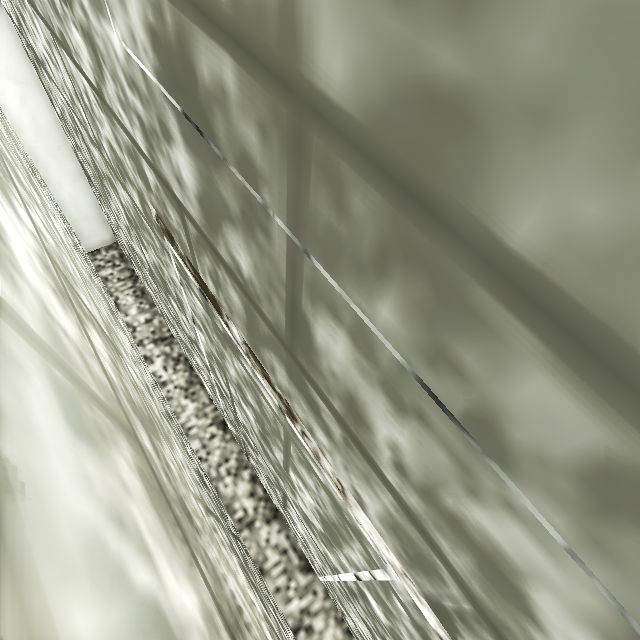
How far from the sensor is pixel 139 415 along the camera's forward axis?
1.157 feet

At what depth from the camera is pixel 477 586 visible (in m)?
0.221

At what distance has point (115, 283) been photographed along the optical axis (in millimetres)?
1540

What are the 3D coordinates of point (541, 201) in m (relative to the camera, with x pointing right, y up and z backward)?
(0.049, 0.026, -0.090)

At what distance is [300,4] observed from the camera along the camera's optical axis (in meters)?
0.125

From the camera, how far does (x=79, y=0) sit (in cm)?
34.8

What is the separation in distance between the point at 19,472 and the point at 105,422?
121 mm

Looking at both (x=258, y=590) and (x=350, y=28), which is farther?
(x=258, y=590)

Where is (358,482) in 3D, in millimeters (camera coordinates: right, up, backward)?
(31, -129, -323)

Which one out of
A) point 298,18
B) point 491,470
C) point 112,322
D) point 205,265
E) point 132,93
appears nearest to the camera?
point 298,18

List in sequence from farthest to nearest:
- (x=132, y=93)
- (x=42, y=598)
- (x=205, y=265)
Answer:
(x=205, y=265), (x=132, y=93), (x=42, y=598)

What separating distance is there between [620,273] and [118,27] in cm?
35.5

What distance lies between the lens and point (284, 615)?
1.032 meters

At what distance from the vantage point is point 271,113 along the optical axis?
6.69 inches

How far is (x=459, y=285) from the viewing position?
0.124 m

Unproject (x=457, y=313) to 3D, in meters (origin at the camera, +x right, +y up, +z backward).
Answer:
(0.044, 0.002, -0.131)

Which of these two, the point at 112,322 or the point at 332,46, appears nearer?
the point at 332,46

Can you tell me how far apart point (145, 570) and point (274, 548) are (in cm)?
111.9

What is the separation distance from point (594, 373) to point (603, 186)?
4.6 cm

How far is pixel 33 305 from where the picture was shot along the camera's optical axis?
185 mm

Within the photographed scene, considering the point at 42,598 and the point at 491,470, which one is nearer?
the point at 42,598

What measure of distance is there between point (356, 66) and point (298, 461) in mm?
465

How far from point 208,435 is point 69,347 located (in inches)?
44.21
